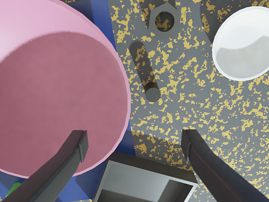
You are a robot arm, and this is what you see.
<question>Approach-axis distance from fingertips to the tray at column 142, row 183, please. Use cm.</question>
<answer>Looking down the gripper's axis, the fingertips are behind the tray at column 142, row 183 by 12.9 cm.</answer>
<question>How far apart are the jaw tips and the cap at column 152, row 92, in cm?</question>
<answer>Right now, the cap at column 152, row 92 is 11.0 cm from the gripper tips.</answer>
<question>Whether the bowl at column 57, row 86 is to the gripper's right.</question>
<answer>No.</answer>
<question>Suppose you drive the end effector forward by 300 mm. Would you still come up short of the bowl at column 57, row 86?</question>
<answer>No.</answer>
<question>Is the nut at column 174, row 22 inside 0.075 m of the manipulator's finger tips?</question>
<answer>No.</answer>
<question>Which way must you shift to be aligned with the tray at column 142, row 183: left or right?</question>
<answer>To line up with the tray at column 142, row 183, the gripper must shift right.</answer>
